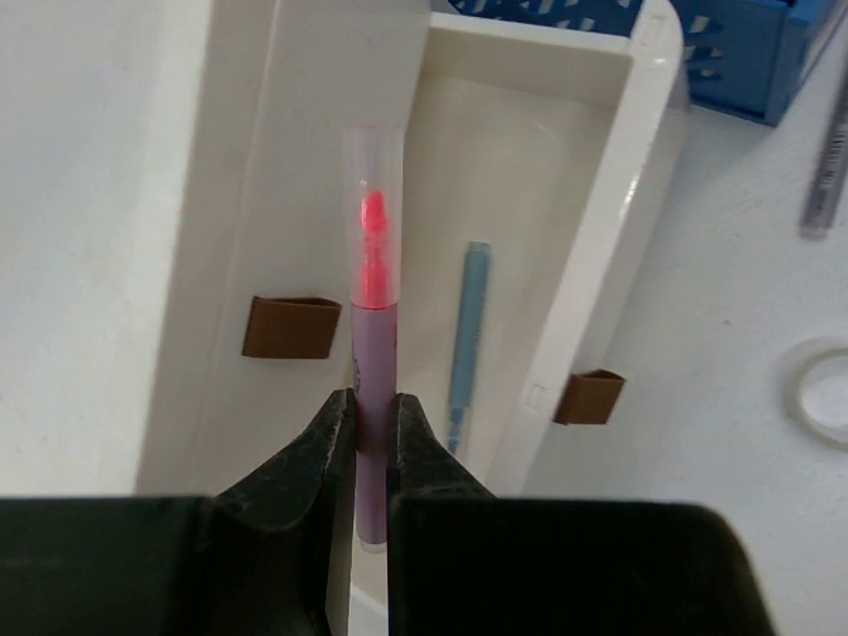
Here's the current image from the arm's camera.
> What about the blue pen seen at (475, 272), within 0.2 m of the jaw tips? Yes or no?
yes
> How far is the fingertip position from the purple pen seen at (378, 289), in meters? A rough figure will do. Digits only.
0.04
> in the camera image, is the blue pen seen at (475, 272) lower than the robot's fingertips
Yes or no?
no
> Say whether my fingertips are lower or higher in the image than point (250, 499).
higher
